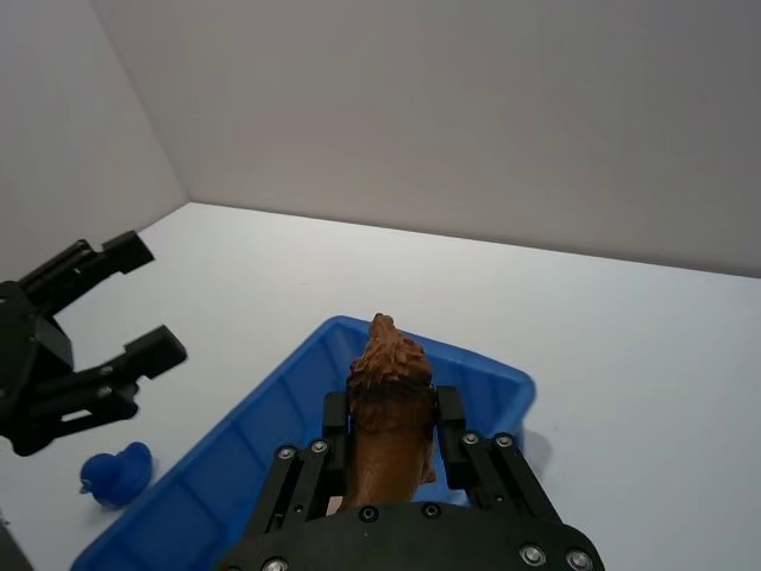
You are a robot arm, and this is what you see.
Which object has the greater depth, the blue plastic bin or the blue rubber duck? blue rubber duck
